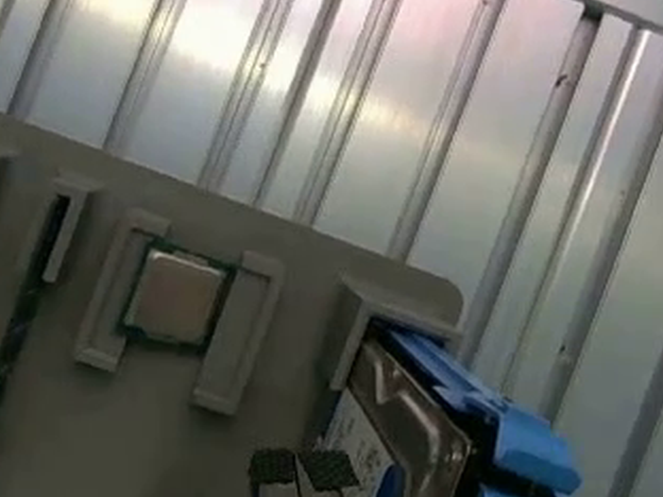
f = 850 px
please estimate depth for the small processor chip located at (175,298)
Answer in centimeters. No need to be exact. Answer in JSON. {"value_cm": 31}
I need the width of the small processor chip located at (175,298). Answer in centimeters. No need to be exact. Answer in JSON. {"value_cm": 3}
